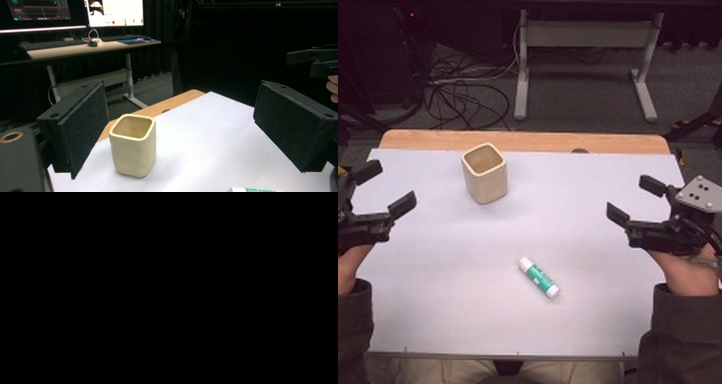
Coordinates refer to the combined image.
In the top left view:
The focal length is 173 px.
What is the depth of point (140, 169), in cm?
34.5
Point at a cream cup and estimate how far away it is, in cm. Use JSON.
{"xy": [132, 144], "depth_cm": 32.0}
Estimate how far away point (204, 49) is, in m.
1.397
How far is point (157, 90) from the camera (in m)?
2.278
